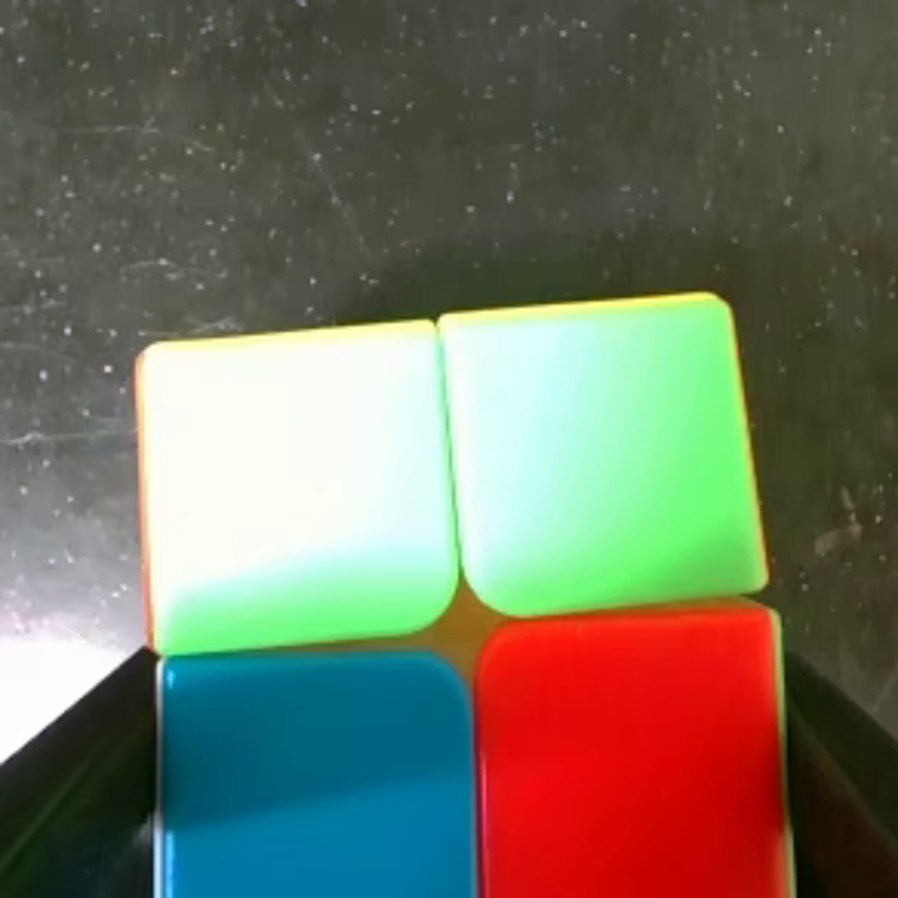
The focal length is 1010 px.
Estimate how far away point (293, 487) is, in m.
0.08
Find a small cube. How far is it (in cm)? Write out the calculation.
Position in the image: (315, 804)
Edge pixels: (161, 774), (472, 774)
Size in the image = 472 − 161 = 311 px
True size ≈ 2.3 cm
Distance = focal length × true size / size in the image = 1010 × 2.3 / 311 = 7.5 cm
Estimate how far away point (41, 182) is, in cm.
13.2
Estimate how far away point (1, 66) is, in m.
0.13
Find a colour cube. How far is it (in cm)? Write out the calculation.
Position in the image: (499, 450)
Edge pixels: (153, 620), (737, 596)
Size in the image = √((737 − 153)² + (620 − 596)²) = 584 px
True size ≈ 4.6 cm
Distance = focal length × true size / size in the image = 1010 × 4.6 / 584 = 8.0 cm
